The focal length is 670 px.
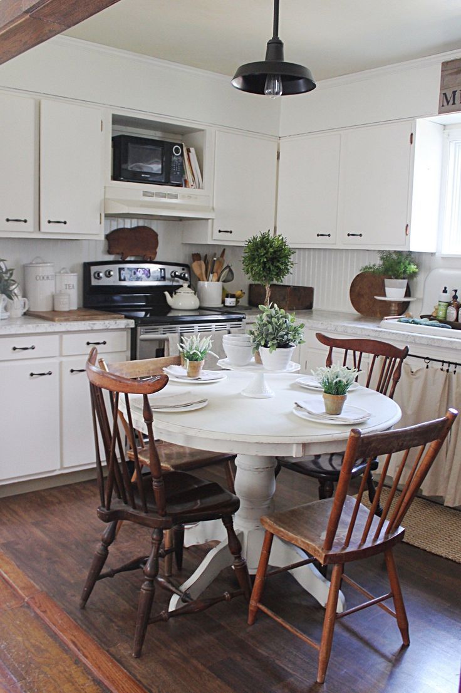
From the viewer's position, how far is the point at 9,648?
7.45ft

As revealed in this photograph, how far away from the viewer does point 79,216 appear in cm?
389

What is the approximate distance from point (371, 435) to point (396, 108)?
2.83 m

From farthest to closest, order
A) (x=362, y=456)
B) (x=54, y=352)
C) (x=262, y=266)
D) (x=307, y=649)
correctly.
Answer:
(x=54, y=352) > (x=262, y=266) > (x=307, y=649) > (x=362, y=456)

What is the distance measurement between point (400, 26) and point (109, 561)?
117 inches

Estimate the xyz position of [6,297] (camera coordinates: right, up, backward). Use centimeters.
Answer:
(-123, 27, -366)

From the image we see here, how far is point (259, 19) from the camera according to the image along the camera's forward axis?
340cm

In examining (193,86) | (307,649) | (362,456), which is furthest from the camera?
(193,86)

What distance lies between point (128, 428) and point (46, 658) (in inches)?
35.0

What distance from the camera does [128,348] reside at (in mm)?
3904

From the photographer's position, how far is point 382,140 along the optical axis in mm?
4172

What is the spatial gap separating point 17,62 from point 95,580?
267 centimetres

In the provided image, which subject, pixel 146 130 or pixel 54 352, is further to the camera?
pixel 146 130

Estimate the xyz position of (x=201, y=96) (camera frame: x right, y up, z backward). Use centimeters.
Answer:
(-19, 163, -435)

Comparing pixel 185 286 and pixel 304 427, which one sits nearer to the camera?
pixel 304 427

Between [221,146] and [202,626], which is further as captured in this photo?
[221,146]

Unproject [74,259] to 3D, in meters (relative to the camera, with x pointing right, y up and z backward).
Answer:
(-0.98, 0.55, -4.23)

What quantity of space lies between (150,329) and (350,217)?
1.55 m

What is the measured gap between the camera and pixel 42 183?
12.2 feet

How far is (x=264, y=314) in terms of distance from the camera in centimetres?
260

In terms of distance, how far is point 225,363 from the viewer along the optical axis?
9.24 feet

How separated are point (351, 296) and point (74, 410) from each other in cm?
211

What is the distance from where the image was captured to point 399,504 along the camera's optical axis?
2115 millimetres
